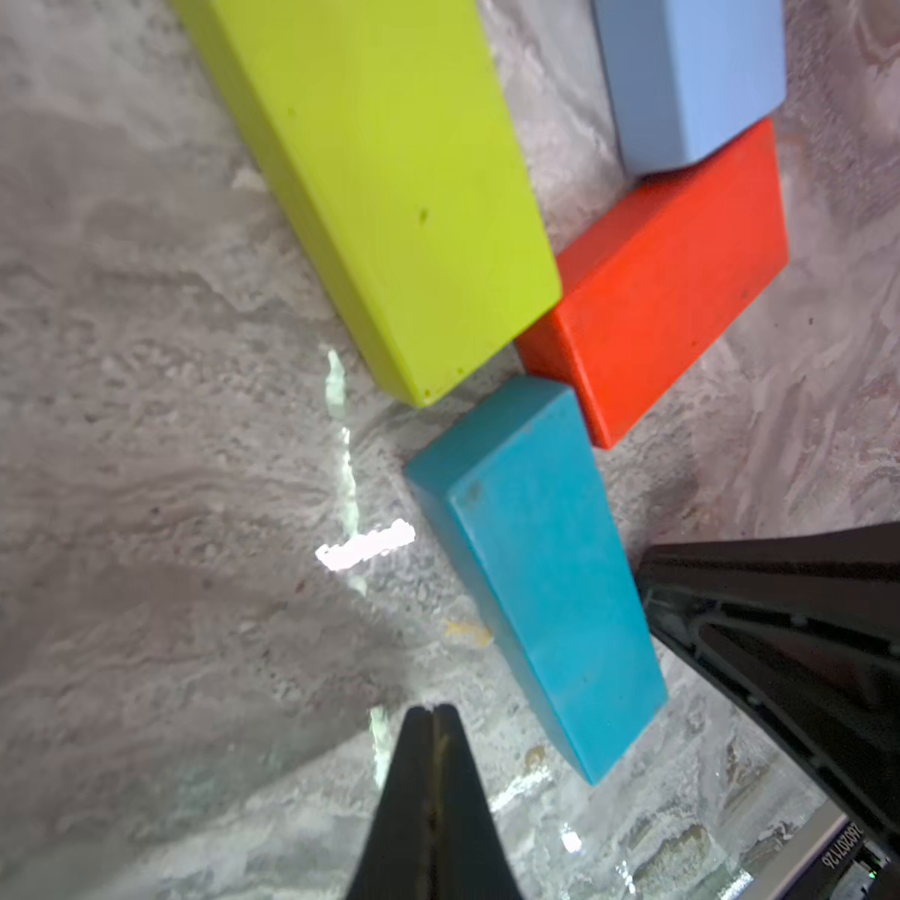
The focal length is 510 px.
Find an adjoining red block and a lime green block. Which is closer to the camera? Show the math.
Adjoining red block: at (675, 260), depth ≈ 8.9 cm
Lime green block: at (360, 85), depth ≈ 5.7 cm
Compare the depths: 5.7 < 8.9
Answer: lime green block
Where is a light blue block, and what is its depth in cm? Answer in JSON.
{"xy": [505, 479], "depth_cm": 8.2}
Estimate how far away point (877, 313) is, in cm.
16.4
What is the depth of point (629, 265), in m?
0.084
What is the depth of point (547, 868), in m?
0.146
